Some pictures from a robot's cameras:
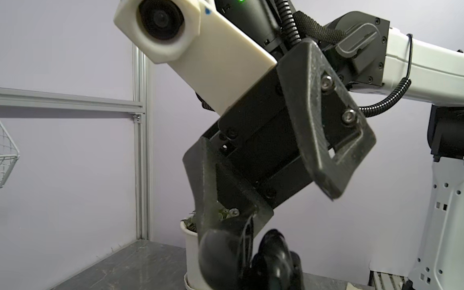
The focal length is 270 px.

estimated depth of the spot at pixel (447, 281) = 32.6cm
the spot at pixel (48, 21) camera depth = 64.1cm
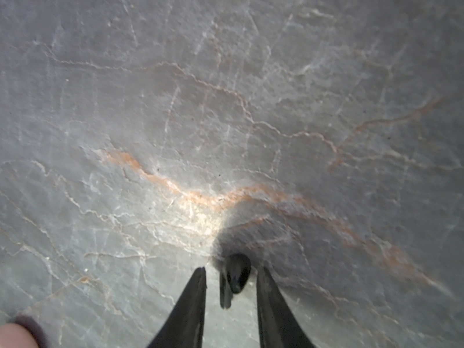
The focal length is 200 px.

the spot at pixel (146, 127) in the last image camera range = 10.2cm
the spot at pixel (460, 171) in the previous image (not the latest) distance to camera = 32.2cm
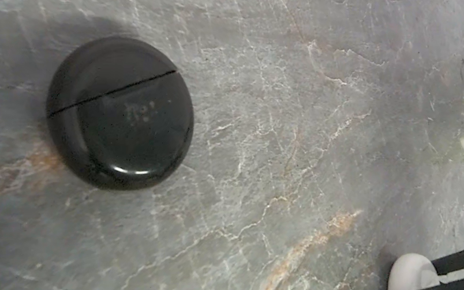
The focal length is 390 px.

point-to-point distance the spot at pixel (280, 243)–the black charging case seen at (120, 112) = 10.6cm
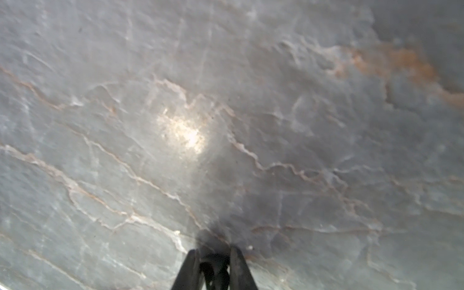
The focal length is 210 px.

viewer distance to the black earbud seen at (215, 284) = 9.3cm
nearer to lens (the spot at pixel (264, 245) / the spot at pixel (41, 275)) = The spot at pixel (264, 245)
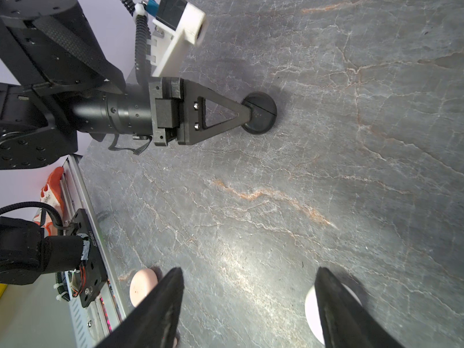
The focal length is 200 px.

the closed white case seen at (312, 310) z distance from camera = 17.4cm
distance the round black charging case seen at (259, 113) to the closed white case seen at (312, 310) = 20.6cm
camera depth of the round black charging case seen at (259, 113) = 24.8cm
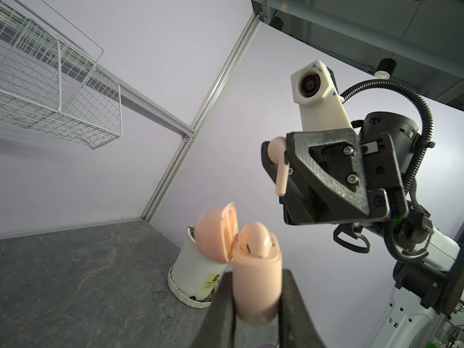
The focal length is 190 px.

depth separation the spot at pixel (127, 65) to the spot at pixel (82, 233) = 7.9cm
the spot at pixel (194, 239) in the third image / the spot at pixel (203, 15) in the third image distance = 9.4cm
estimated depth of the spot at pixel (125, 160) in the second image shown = 10.9cm
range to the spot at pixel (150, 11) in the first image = 14.6cm
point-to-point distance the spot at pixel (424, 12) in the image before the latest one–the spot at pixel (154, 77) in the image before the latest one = 29.0cm
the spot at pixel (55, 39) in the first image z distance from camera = 65.5cm
